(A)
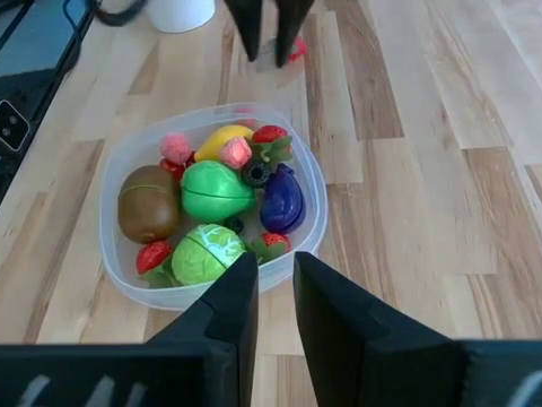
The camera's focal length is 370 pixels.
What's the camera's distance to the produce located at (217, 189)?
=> Looks like 0.28 m.
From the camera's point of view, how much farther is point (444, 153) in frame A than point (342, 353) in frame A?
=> It's 0.27 m deeper.
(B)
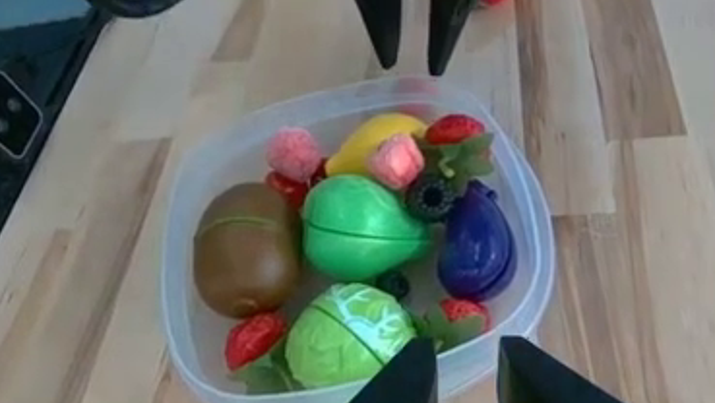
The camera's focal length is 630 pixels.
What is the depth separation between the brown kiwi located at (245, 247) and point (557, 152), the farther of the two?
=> My estimate is 0.05 m.
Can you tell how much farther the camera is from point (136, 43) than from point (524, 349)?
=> The gap is 0.40 m.
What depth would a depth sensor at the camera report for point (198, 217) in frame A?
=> Around 0.29 m.
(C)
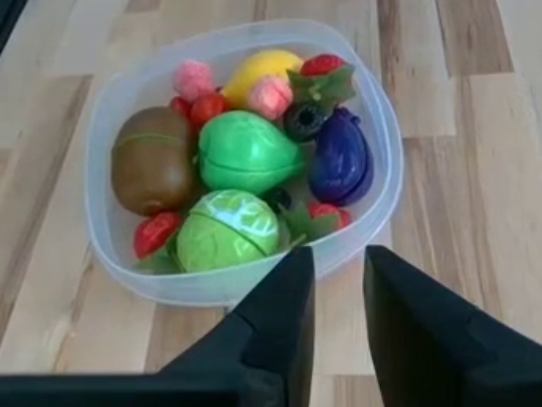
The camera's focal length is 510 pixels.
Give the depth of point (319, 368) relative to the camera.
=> About 0.26 m from the camera.
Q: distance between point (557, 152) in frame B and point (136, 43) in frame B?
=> Somewhere around 0.32 m.
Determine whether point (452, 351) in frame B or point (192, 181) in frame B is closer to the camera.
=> Point (452, 351) in frame B, it seems.
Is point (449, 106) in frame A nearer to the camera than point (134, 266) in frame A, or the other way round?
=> Closer: point (134, 266) in frame A
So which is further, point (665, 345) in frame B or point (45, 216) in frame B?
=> Point (45, 216) in frame B, it's more distant.
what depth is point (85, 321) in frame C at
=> It's about 0.30 m away.
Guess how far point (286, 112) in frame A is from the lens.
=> The depth is 0.39 m.
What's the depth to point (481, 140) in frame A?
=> Around 0.34 m.
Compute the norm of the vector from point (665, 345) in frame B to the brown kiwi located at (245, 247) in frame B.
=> They're about 0.19 m apart.
